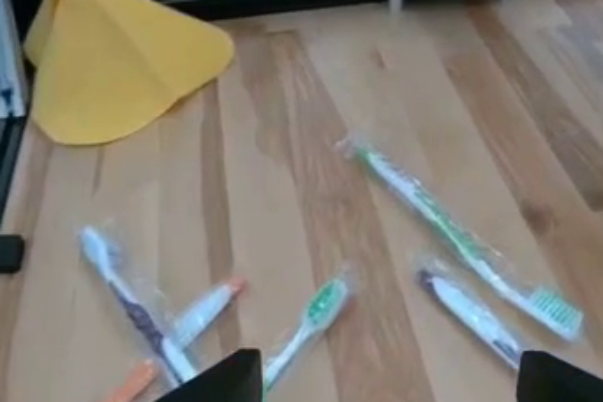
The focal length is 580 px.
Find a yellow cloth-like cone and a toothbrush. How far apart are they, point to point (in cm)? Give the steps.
Yellow cloth-like cone: pixel (122, 53), depth: about 40.2 cm
Toothbrush: pixel (538, 302), depth: about 29.9 cm
Difference in the image plane: about 30.8 cm
Depth difference = 40.2 - 29.9 = 10.3 cm
Distance = sqrt(difference in the image plane^2 + depth difference^2) = sqrt(30.8^2 + 10.3^2) = 32.5 cm
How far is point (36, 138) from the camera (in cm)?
41.0
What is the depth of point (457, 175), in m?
0.377
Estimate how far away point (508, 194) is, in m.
0.364
